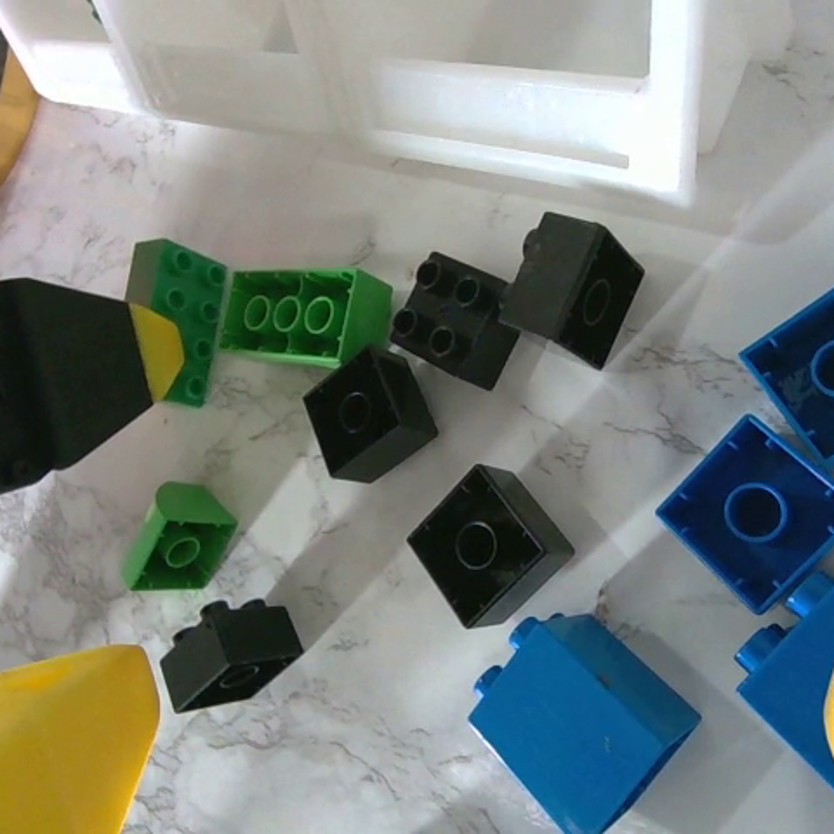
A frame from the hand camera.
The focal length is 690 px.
Input: Would the centre of the photo get closer to the blue lego at column 579, row 720 if the blue lego at column 579, row 720 were nudged slightly rightward?
Output: No.
Input: If the green lego at column 317, row 317 and the blue lego at column 579, row 720 were accidentally swapped, on which side of the green lego at column 317, row 317 would the blue lego at column 579, row 720 then be, right or left?
Output: Left.
Input: If a photographer sorted just the blue lego at column 579, row 720 and the green lego at column 317, row 317 into near and far layers, would the blue lego at column 579, row 720 go in the foreground or the background?
Output: The foreground.
Input: Turn the image a quarter turn anticlockwise: which of the blue lego at column 579, row 720 or the green lego at column 317, row 317 is then nearer the left-hand edge?
Output: The green lego.
Input: Should someone push the green lego at column 317, row 317 leftward, as the camera sees it, to bring it within the gripper's reach?
Output: No.
